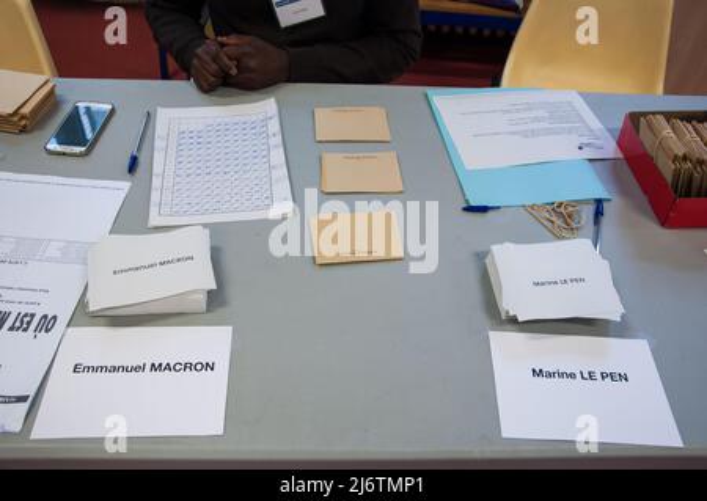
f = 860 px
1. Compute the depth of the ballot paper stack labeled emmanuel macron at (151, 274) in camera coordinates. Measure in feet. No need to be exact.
4 feet
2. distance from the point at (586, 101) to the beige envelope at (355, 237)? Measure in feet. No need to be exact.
2 feet
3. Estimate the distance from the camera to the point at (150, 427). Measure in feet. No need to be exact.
3 feet
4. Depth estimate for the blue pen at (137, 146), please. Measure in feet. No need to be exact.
4 feet
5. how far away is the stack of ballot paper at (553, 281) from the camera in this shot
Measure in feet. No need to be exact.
4 feet
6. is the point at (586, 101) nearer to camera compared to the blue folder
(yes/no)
no
